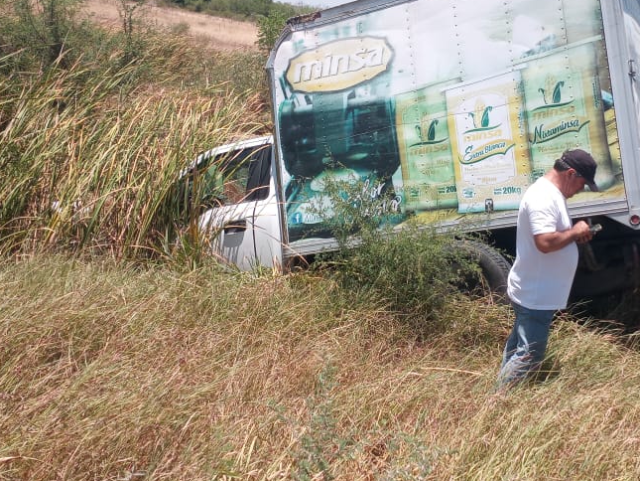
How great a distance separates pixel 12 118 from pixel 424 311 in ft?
14.6

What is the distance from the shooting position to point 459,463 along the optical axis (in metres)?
3.88

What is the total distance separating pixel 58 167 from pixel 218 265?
1.88 meters

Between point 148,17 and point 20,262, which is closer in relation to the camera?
point 20,262

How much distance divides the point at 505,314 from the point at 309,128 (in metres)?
2.50

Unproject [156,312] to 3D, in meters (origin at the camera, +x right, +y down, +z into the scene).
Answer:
(-1.05, 0.46, 5.66)

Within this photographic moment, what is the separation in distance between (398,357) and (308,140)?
2.60 metres

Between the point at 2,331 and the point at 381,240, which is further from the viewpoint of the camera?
the point at 381,240

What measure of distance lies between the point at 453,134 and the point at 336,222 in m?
1.19

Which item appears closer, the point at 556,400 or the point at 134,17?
the point at 556,400

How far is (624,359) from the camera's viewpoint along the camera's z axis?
232 inches

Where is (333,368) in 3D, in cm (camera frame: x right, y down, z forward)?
(7, 59, 398)

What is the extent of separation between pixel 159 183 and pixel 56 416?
4269 mm

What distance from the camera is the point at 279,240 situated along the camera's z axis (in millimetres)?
7760

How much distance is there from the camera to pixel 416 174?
23.2 ft

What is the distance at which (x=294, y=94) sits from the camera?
777cm

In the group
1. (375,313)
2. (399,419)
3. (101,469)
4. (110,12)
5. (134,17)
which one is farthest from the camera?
(110,12)

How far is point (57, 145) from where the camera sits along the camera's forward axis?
809 centimetres

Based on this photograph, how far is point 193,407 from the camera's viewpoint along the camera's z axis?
4.28m

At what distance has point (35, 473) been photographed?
349 cm

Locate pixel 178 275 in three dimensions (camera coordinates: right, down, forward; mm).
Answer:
(-1102, 270, 6829)

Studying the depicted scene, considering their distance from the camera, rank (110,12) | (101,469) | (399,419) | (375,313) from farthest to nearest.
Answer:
(110,12) > (375,313) > (399,419) > (101,469)

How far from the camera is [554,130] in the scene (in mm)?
6419
